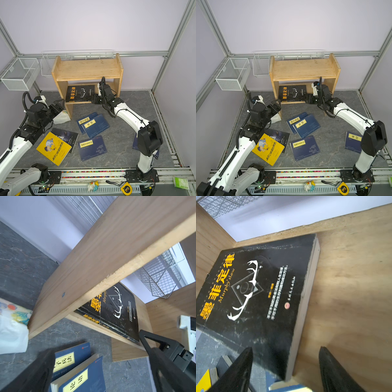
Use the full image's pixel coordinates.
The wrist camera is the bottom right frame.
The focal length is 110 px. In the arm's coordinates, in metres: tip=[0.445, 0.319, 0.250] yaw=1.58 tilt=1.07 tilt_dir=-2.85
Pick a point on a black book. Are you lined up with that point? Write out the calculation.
Black book: at (256, 297)
Where the gripper would land if lowered straight down: (286, 353)
Error right in the picture ≈ -0.041 m
Error up in the picture ≈ 0.060 m
Picture right, in the arm's axes = (cos(yaw), sin(yaw)) = (cos(1.58), sin(1.58)) = (-0.009, 1.000)
Picture up, in the arm's axes = (-sin(yaw), cos(yaw)) = (-1.000, -0.009)
Move = error right × picture right + error up × picture up = -0.041 × (-0.009, 1.000) + 0.060 × (-1.000, -0.009) = (-0.060, -0.042) m
Goal = tip + move = (0.445, 0.319) + (-0.060, -0.042) = (0.385, 0.277) m
Length of the move = √((-0.060)² + (-0.042)²) = 0.073 m
Lined up (within 0.02 m)? 0.073 ≥ 0.02, so no
